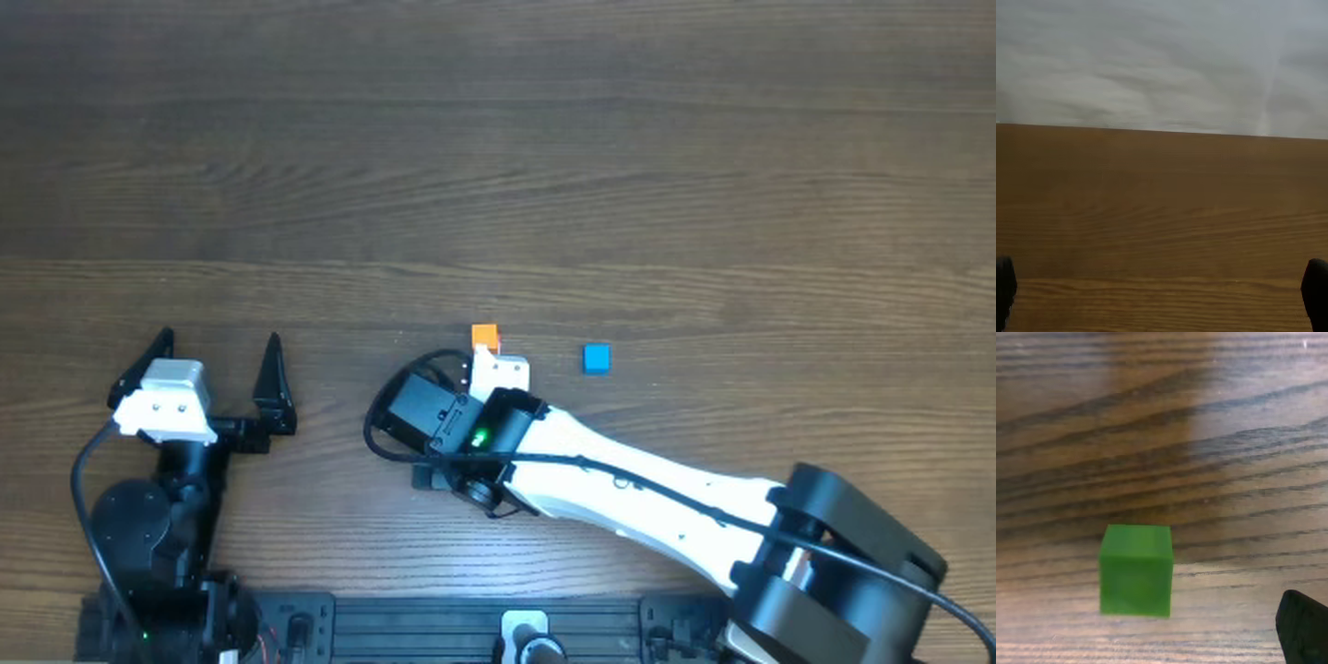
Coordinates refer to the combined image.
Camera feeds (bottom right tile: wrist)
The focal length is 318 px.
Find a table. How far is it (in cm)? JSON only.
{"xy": [1300, 447], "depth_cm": 11.7}
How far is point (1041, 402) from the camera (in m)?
0.12
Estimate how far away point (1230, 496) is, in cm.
12.5
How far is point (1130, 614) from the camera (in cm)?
11.2
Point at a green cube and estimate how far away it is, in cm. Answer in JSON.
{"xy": [1136, 569], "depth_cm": 10.7}
